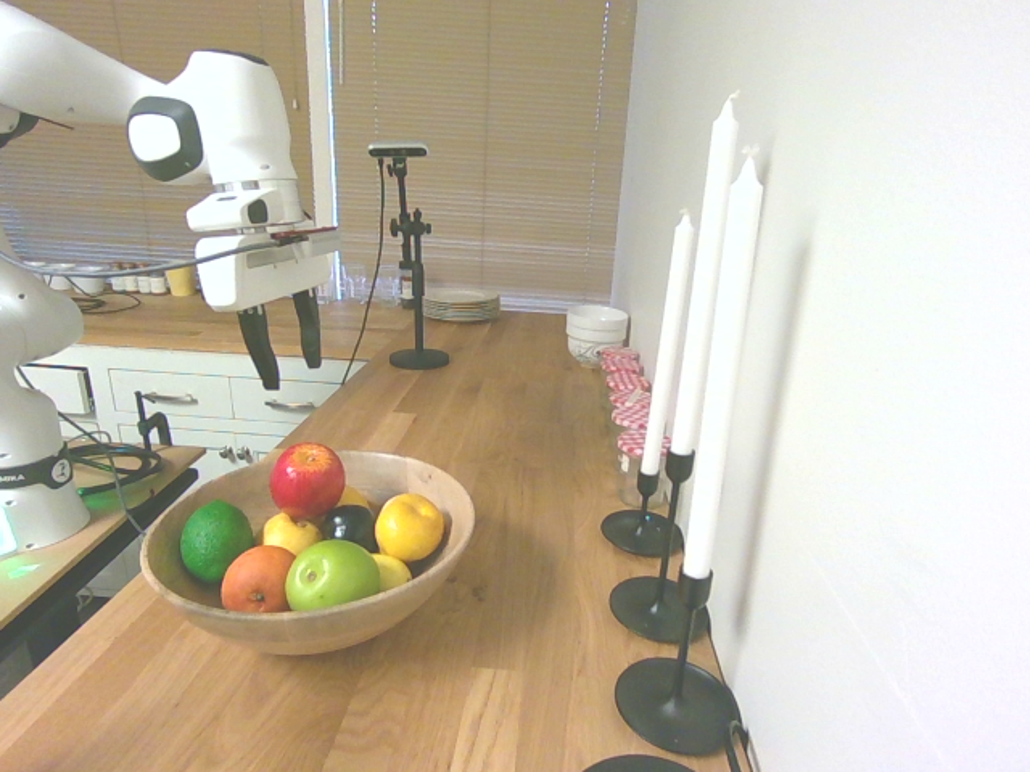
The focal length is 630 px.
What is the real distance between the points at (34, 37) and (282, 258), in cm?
36.9
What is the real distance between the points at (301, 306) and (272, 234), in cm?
10.8
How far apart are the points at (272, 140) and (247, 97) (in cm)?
4.5
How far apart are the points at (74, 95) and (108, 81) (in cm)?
4.1
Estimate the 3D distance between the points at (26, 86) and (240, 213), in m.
0.34
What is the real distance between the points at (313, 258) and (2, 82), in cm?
38.2
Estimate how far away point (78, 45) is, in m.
0.73
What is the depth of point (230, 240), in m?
0.61
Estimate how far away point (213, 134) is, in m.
0.63
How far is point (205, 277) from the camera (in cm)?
62.1
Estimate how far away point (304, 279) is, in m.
0.74
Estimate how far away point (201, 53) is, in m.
0.62
